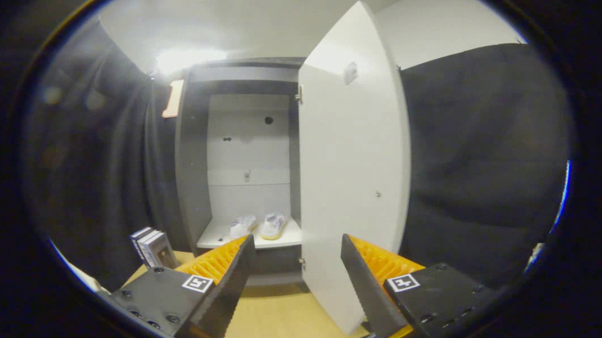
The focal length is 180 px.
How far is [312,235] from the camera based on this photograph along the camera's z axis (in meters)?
0.442

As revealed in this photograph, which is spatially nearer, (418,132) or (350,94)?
(350,94)

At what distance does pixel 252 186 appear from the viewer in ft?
2.413

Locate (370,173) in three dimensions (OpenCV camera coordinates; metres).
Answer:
(0.090, 0.007, 0.229)

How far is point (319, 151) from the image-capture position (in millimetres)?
384

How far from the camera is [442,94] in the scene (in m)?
0.751

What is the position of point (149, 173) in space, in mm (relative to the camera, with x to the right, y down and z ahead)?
(-888, 36, 816)

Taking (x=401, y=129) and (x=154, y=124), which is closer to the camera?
(x=401, y=129)

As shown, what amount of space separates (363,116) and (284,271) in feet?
2.125

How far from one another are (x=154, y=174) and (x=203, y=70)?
0.787m

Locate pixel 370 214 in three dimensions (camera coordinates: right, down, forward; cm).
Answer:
(9.3, 7.1, 22.8)

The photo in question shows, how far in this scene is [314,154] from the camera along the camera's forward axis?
408 mm

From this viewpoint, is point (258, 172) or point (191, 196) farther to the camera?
point (258, 172)

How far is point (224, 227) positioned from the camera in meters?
0.597

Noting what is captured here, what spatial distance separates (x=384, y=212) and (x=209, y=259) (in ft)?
0.632

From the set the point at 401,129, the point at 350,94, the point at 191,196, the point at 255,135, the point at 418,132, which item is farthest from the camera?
the point at 418,132

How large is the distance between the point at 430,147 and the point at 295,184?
82.6 centimetres

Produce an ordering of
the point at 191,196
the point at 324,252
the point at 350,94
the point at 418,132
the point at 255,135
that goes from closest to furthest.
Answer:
the point at 350,94, the point at 324,252, the point at 191,196, the point at 255,135, the point at 418,132

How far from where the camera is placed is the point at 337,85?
286 millimetres

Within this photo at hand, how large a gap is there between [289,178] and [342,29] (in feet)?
2.132

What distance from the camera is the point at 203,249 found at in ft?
1.532

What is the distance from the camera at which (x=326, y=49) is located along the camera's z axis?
304 mm

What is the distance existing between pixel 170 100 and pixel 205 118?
594mm
